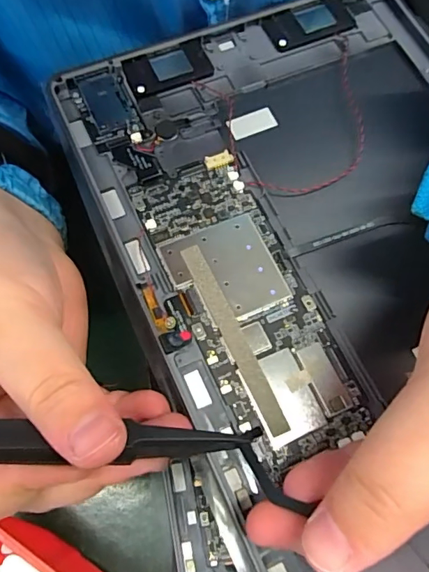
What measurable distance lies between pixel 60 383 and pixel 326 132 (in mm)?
158

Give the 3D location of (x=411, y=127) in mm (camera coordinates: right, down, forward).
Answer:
(87, -70, 217)

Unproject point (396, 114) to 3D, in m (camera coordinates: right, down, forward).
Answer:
(0.081, -0.076, 0.219)

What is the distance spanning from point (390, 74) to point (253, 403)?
16.4 centimetres

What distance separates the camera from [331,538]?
0.10 metres

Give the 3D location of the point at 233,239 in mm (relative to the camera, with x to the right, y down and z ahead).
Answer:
(7, -17, 182)

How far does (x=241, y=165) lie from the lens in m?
0.20

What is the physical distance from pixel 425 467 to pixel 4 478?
0.350 ft

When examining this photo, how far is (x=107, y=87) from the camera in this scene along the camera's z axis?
8.15 inches

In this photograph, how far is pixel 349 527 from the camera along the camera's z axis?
0.10 metres

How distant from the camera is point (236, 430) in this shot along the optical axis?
15.5cm

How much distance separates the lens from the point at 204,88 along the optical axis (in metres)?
0.21

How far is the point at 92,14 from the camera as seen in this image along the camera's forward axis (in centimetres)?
21.4

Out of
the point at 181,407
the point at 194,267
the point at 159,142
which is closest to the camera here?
the point at 181,407

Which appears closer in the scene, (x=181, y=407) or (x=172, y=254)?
(x=181, y=407)

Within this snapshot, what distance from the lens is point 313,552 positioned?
10.4cm

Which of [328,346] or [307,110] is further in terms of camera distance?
[307,110]

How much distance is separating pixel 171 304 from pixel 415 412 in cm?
9.5

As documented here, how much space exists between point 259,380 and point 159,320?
4.1 centimetres

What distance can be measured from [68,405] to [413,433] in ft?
0.27

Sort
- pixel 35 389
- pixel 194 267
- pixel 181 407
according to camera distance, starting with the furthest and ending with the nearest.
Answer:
pixel 194 267, pixel 181 407, pixel 35 389

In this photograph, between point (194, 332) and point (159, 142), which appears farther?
point (159, 142)

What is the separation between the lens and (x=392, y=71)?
0.734 ft
